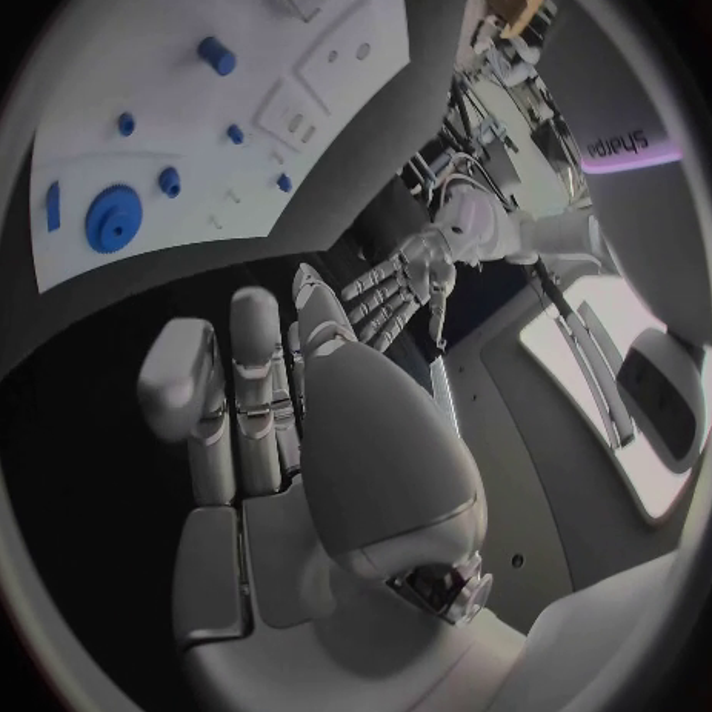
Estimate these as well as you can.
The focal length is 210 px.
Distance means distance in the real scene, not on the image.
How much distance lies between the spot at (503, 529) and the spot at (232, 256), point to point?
1758 millimeters
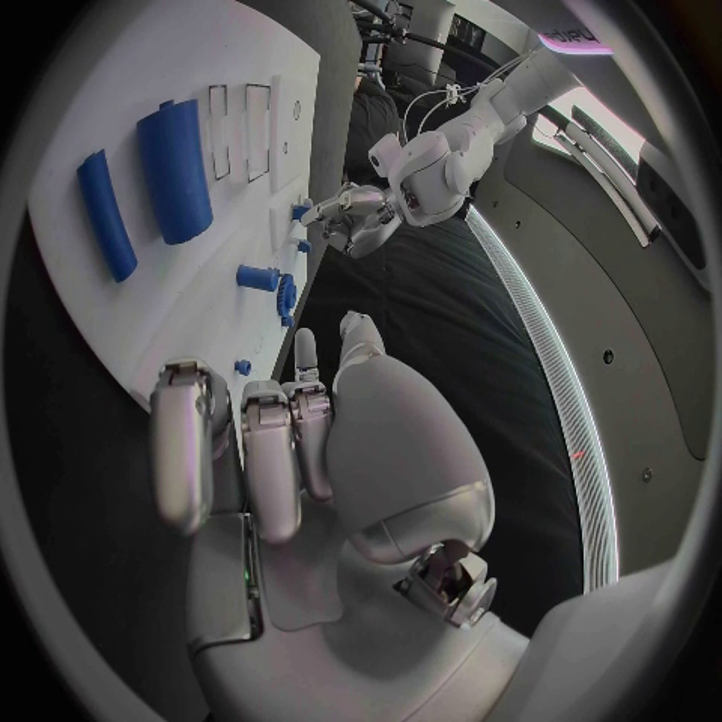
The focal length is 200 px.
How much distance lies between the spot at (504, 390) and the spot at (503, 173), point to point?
2390 millimeters
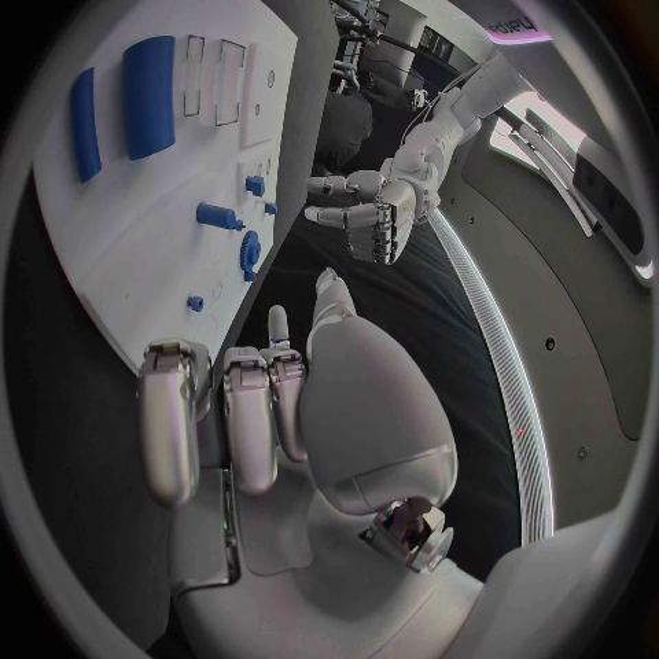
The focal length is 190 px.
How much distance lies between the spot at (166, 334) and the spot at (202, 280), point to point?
70 millimeters
